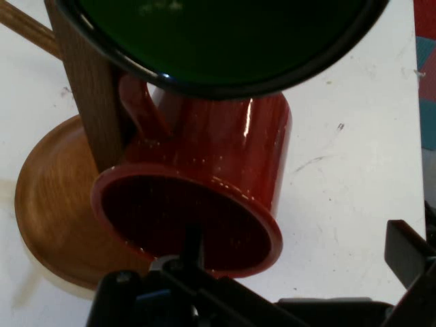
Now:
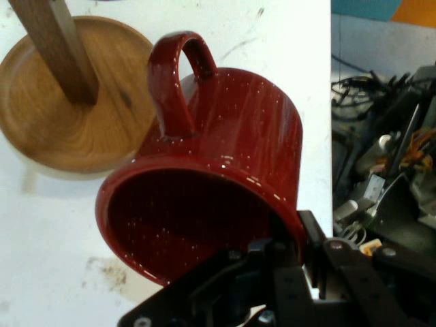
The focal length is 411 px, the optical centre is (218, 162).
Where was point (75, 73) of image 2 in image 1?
hidden
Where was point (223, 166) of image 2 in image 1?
moved
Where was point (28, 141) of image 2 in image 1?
[47, 237]
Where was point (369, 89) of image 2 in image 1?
hidden
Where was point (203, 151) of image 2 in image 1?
moved
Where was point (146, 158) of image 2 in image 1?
moved
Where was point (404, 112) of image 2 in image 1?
out of view
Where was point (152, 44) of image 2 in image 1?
hidden
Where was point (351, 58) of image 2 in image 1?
hidden
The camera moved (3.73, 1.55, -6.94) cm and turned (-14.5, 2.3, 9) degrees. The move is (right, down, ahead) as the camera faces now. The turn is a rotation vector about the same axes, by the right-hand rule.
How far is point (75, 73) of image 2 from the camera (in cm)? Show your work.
Same point in image 1: hidden, so can't triangulate
Depth ≈ 31.8 cm
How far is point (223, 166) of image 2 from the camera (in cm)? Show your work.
Same point in image 1: it moved, so can't triangulate
Depth ≈ 14.3 cm
